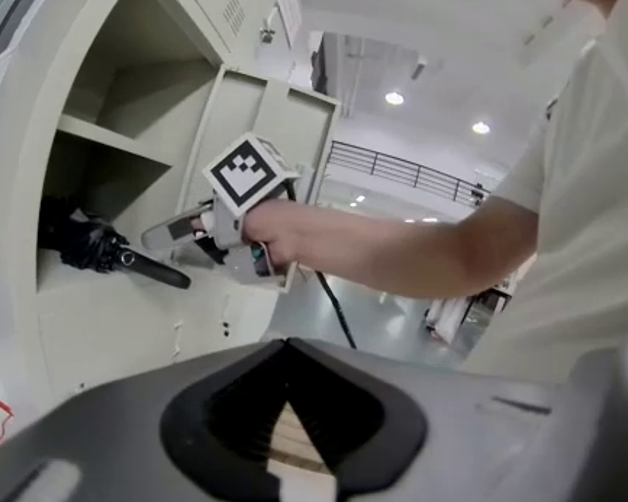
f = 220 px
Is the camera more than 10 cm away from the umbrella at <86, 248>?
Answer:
yes
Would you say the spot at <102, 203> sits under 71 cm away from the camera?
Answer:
yes
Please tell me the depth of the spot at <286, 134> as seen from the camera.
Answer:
~39.9 cm
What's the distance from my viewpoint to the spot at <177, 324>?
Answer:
~46.3 cm
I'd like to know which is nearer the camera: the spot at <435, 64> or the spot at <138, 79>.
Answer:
the spot at <138, 79>
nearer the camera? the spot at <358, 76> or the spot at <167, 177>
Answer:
the spot at <167, 177>
